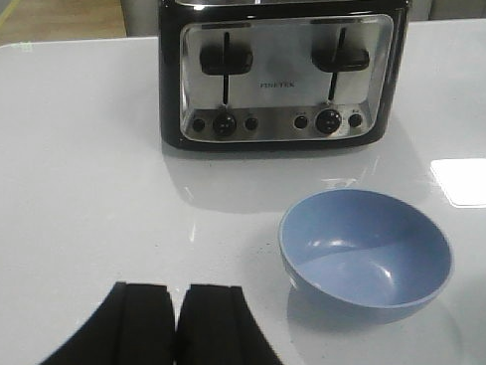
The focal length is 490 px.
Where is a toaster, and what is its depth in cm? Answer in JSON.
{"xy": [264, 71], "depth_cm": 51.8}
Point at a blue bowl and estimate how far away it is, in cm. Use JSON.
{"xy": [364, 255], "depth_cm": 45.1}
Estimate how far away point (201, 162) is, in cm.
58.4
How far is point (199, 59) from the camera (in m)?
0.51
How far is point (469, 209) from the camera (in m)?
0.50
